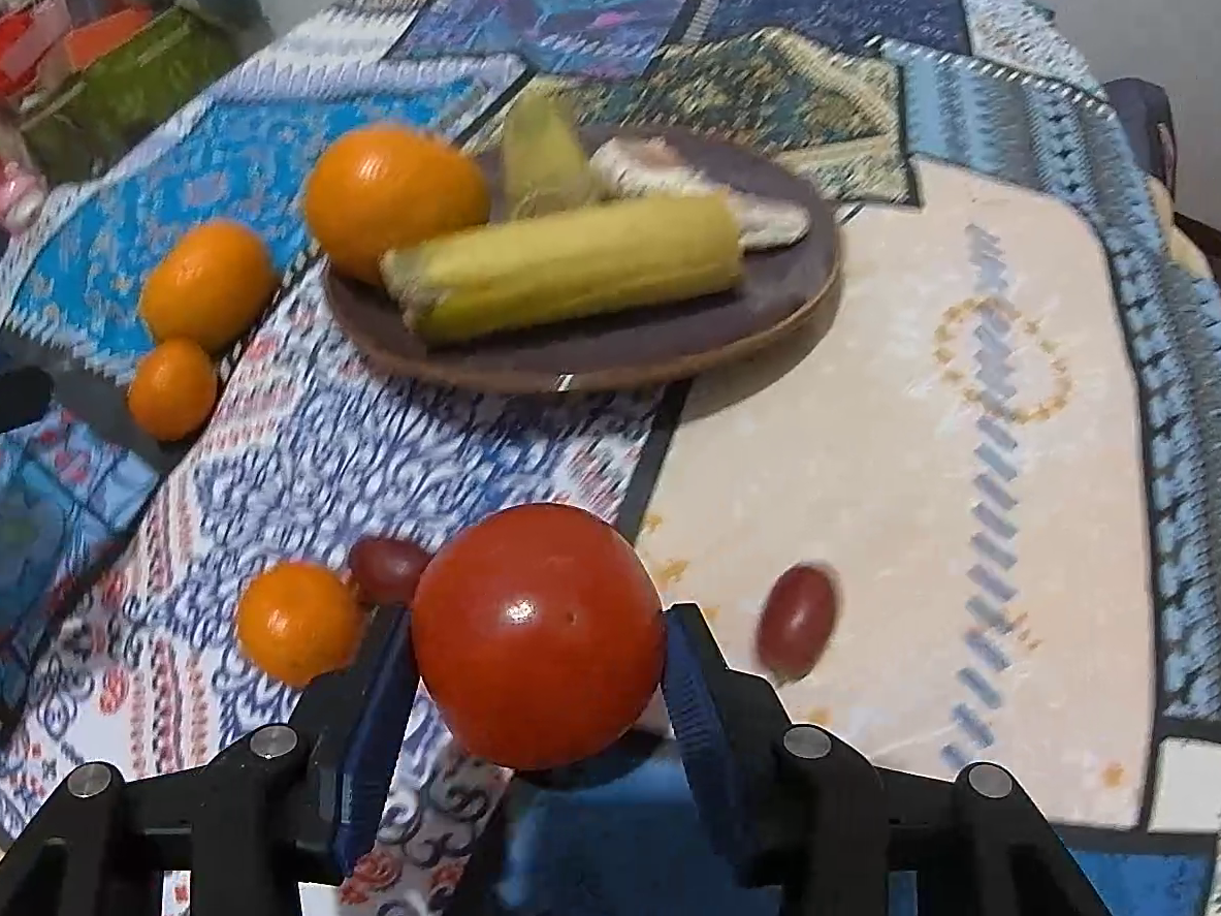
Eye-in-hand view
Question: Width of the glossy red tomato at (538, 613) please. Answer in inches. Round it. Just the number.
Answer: 2

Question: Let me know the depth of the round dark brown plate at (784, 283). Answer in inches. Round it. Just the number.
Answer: 7

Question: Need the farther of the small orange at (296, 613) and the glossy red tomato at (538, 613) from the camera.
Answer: small orange

